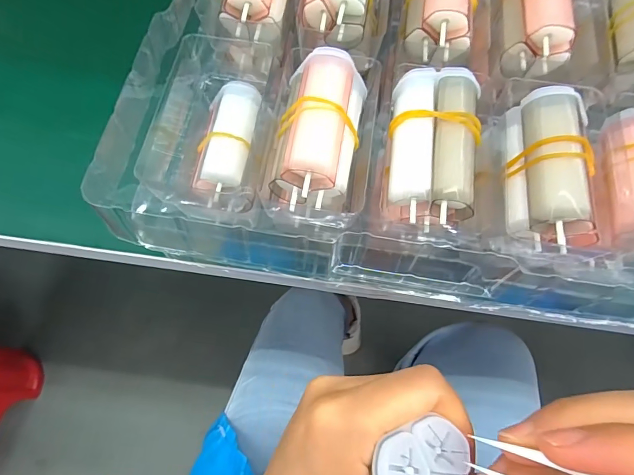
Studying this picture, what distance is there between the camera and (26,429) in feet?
2.563

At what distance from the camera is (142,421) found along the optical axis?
875 millimetres

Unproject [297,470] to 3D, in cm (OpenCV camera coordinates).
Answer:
(-0.7, 8.6, 14.0)

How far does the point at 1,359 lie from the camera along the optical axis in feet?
2.552

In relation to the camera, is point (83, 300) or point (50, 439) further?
point (83, 300)

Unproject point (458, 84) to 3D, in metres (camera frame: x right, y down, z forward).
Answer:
(0.062, -0.067, 0.173)

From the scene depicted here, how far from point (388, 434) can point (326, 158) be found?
0.112 meters

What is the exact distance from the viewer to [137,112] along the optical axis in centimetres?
19.6

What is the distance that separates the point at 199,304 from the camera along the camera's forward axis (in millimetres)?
960

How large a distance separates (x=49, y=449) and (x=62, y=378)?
14.0cm

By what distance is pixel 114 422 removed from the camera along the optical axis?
857 millimetres

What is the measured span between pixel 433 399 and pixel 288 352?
318 mm

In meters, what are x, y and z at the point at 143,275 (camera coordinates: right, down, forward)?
(-0.427, 0.093, 0.940)

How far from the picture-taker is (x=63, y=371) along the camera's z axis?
2.777 feet

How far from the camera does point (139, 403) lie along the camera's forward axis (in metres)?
0.885

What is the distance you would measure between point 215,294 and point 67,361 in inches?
14.00

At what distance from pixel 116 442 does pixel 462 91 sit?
99.3 centimetres

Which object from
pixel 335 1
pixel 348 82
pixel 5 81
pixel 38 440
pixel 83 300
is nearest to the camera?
pixel 348 82

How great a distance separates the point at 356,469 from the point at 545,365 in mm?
1309

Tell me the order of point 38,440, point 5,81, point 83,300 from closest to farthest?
point 5,81 < point 38,440 < point 83,300

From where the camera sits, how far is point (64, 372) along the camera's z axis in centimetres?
84.8

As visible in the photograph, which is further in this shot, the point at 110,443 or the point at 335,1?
the point at 110,443

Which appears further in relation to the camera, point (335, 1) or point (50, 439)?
point (50, 439)
